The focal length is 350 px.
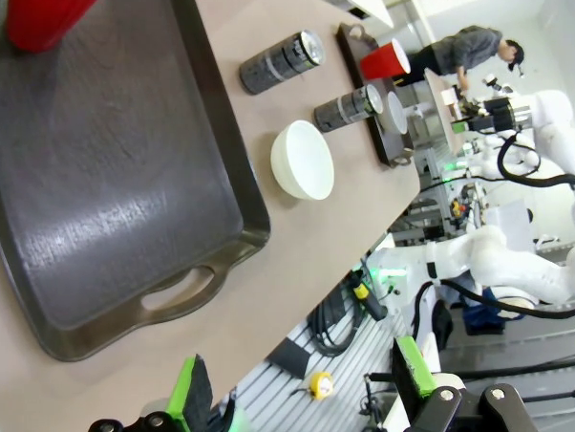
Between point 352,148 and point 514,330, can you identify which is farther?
point 514,330

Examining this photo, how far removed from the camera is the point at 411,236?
2679 mm

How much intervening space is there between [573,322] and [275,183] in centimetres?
377.2

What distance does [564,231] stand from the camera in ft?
9.975

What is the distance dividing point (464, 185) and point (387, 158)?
1.911m

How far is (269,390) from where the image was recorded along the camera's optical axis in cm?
58.9

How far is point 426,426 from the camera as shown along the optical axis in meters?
0.071

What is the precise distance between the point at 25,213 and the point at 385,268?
951mm

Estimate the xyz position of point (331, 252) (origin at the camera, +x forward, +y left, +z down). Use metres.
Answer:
(0.568, -0.074, 0.061)

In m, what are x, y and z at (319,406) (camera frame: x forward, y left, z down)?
(0.696, -0.073, 0.428)

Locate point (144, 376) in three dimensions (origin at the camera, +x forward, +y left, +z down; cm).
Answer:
(27.2, 12.9, 14.4)

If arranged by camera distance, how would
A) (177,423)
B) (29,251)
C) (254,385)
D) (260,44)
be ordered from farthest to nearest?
(254,385)
(260,44)
(29,251)
(177,423)

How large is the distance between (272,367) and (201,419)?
1.787 ft

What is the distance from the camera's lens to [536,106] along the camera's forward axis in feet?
2.193

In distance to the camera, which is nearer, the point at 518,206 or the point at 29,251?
the point at 29,251

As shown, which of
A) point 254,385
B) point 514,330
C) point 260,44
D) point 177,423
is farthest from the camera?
point 514,330

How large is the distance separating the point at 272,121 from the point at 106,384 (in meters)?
0.404

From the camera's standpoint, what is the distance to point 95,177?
27.0cm

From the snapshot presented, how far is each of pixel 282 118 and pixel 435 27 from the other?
13.194 feet

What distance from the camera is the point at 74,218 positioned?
24.8 cm

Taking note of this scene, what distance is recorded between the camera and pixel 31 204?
21.8 cm

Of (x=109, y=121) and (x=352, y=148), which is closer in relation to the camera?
(x=109, y=121)

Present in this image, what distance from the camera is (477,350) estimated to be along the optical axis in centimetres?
297.6
